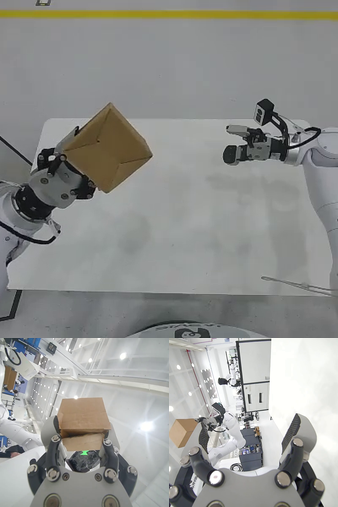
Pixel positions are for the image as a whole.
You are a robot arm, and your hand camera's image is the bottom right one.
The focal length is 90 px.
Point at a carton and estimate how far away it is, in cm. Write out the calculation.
Pixel: (182, 432)
Edges: (174, 443), (188, 418)
Size in pixels = sqrt((188 - 174)^2 + (443 - 418)^2) = 29 px
Real size ≈ 11.0 cm
Distance = focal length * real size / size in pixels = 90 * 11.0 / 29 = 34.1 cm
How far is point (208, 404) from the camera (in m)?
6.043
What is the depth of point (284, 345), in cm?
40.8
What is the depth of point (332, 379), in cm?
21.5
